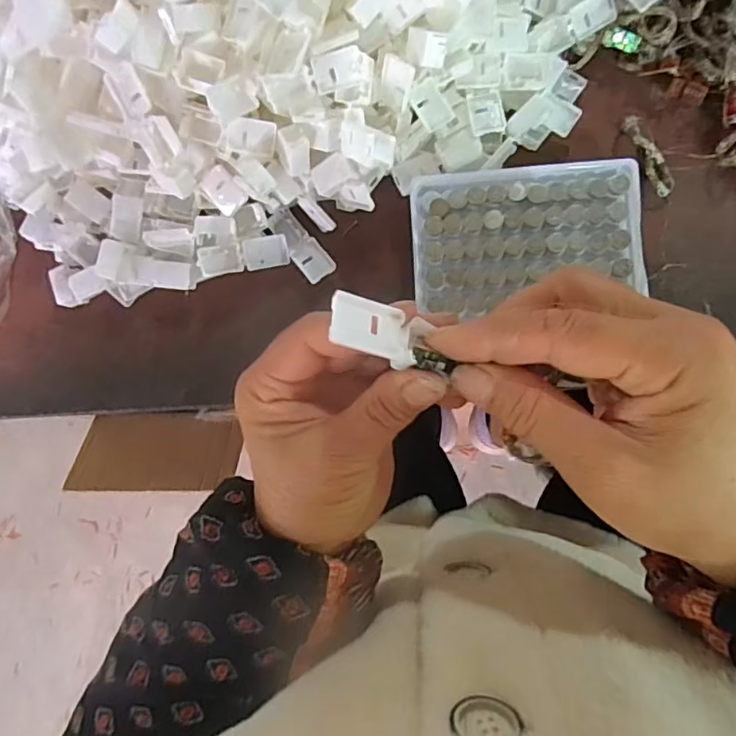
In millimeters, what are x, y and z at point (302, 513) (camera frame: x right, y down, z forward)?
(-27, 61, 245)

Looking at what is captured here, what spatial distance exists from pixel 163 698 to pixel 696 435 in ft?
0.834

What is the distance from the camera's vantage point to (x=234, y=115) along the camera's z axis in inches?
12.62

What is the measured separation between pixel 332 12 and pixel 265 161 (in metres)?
0.090

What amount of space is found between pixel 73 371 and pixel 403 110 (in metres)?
0.277

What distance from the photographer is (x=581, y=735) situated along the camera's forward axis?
19.2 centimetres

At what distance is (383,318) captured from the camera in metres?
0.208

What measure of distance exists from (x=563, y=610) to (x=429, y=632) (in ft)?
0.187

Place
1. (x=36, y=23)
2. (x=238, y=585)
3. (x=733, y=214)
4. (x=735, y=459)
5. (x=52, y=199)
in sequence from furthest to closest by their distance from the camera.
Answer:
(x=52, y=199) > (x=733, y=214) > (x=36, y=23) > (x=238, y=585) > (x=735, y=459)

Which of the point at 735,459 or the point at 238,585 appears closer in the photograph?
the point at 735,459

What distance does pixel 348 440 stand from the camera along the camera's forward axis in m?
0.228

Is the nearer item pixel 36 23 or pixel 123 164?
pixel 36 23

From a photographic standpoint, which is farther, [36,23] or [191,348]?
[191,348]

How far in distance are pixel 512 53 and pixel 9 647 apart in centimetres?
137.2

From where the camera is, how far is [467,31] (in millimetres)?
309

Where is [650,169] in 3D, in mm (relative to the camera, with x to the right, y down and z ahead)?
(173, -122, 349)

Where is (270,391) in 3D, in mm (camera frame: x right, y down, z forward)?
(-40, 9, 239)

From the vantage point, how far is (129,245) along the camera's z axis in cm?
37.5

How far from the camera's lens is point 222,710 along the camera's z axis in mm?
274

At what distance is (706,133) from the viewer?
35.2 centimetres

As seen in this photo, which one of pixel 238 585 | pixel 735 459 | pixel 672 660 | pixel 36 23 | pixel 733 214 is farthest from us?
pixel 733 214

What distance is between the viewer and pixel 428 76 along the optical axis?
33.0 cm

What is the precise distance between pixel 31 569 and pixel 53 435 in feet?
0.891
